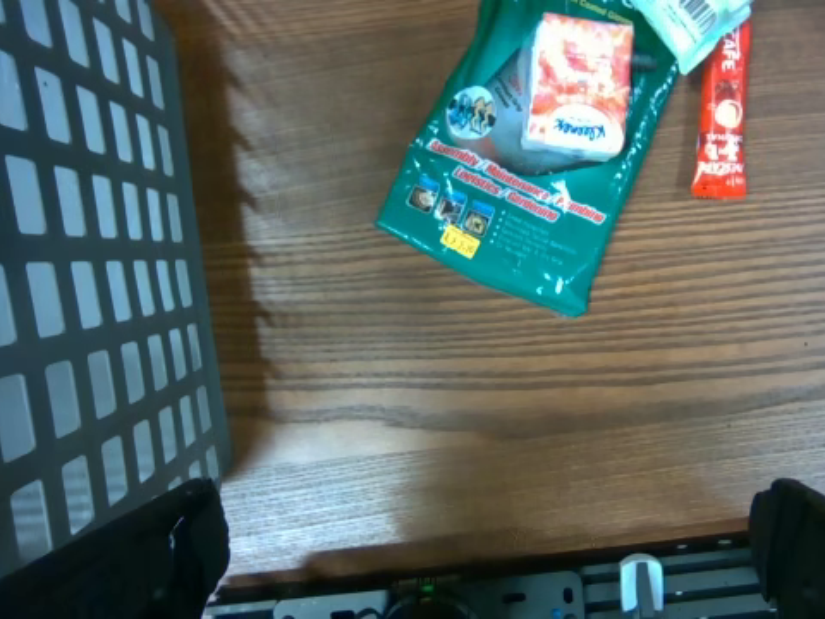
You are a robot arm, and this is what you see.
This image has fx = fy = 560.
Q1. You're trying to reach the pale green packet at pixel (695,31). Move left or right?
A1. Right

Q2. Is the green package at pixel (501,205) within 40 millimetres of the gripper's line of approach?
A2. Yes

Q3. wrist cam: the pale green packet at pixel (695,31) above or below the jaws' center line, how far
A rough figure will do.
A3. Up by 76 millimetres

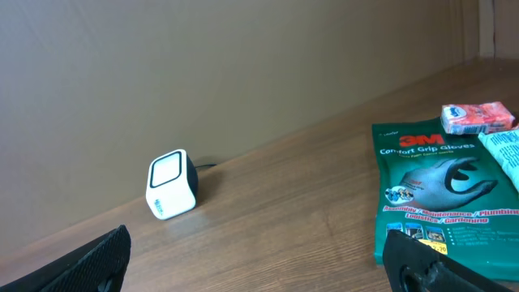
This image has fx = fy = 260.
Q4. You're trying to reach the red-and-white packet. Move left or right?
A4. Right

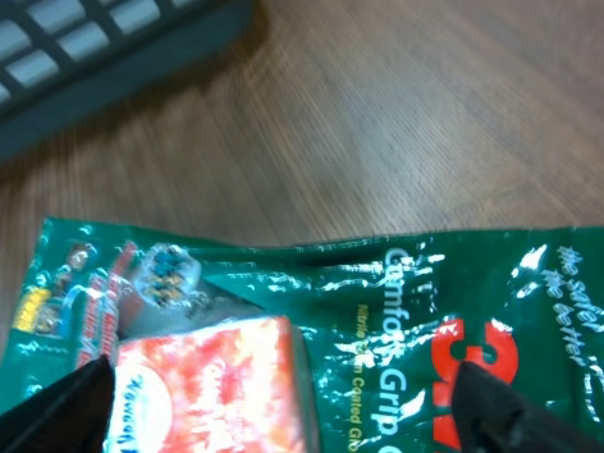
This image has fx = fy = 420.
Q5. You're trying to reach the mint-green packet. Move left or right?
A5. Right

